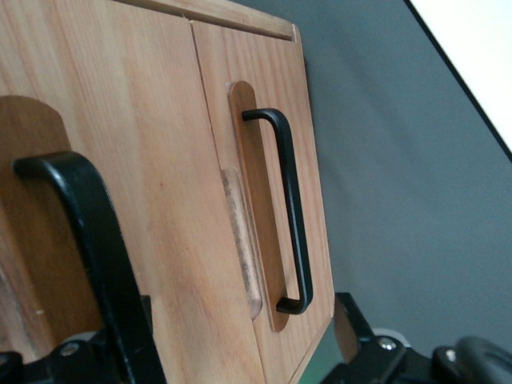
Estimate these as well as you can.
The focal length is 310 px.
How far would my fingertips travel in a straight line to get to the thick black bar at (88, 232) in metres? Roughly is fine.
Distance from the claw tips to the thick black bar at (88, 232) is estimated at 0.08 m.
